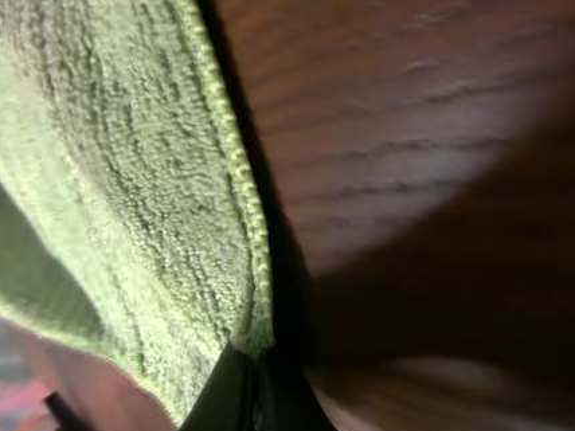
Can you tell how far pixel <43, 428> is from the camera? About 1.098 m.
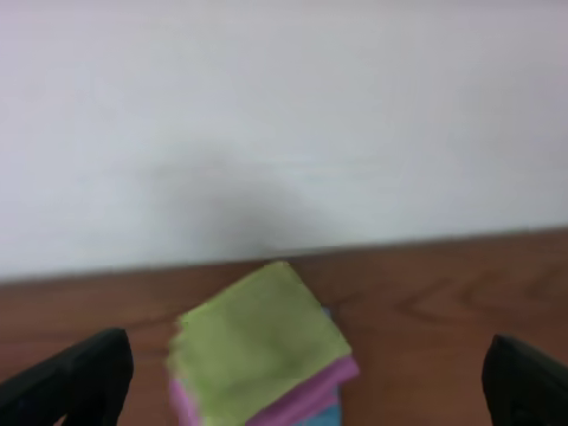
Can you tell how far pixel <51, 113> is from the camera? About 0.434 m.
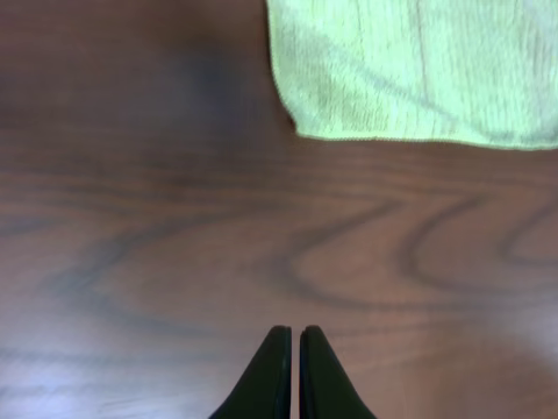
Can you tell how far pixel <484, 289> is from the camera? About 0.286 m.
